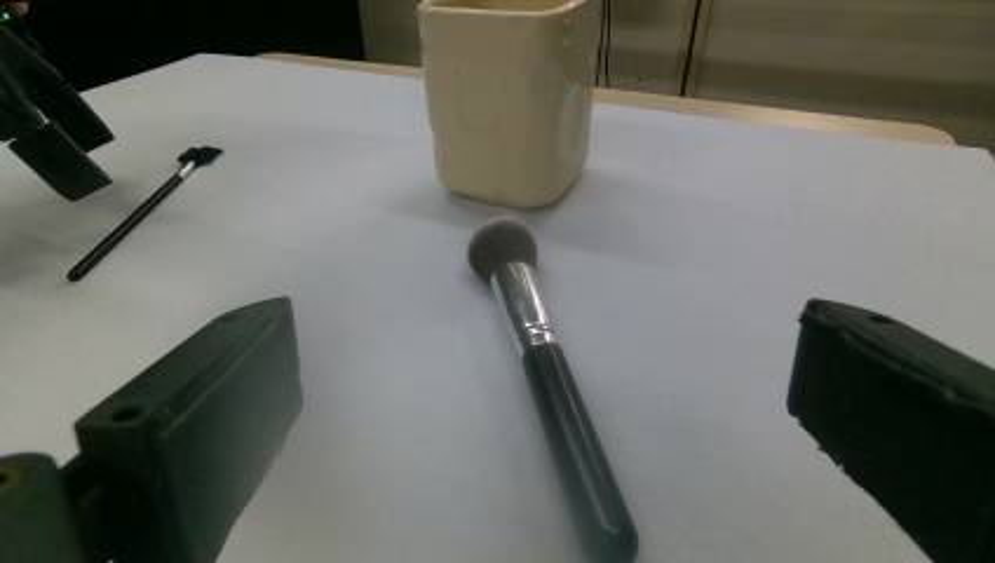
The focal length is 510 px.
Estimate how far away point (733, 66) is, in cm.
134.1
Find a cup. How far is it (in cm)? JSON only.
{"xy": [510, 50], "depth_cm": 24.3}
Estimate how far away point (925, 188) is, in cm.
30.3
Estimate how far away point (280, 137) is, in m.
0.412
